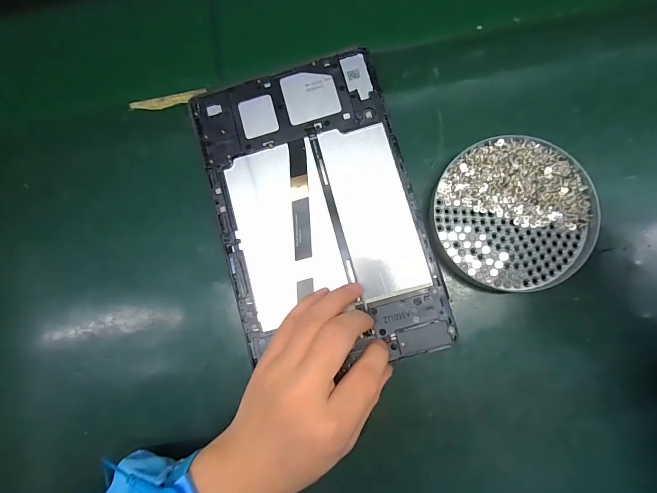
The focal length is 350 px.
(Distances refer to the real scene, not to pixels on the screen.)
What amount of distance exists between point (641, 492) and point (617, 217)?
0.20 m

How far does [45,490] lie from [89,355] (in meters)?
0.25

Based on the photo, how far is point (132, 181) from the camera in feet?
0.97

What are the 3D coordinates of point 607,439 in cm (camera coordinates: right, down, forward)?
(20.1, 13.9, 25.1)

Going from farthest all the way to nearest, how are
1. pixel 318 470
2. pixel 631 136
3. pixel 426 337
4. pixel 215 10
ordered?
1. pixel 215 10
2. pixel 631 136
3. pixel 426 337
4. pixel 318 470

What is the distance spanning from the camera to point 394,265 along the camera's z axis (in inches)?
10.24

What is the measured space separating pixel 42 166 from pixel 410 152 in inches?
12.44

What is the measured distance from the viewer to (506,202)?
260mm

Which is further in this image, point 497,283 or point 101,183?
point 101,183

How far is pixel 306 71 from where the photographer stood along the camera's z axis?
0.920ft

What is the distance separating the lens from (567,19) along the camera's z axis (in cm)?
28.7

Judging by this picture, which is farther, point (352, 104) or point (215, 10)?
point (215, 10)

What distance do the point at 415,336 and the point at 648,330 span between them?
172 millimetres

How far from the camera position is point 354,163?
0.27m

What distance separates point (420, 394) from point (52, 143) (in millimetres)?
371

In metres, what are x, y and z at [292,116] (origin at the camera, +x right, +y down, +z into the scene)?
(-0.029, -0.104, 0.277)

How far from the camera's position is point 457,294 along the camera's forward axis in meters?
0.27

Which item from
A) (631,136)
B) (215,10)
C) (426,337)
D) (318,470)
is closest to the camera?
(318,470)

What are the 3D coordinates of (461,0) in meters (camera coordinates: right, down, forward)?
(0.115, -0.213, 0.300)

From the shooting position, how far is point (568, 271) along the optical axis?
25.2 cm

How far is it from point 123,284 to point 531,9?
1.361 ft

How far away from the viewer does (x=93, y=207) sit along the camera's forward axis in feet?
0.99

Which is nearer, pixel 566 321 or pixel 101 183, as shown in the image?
pixel 566 321
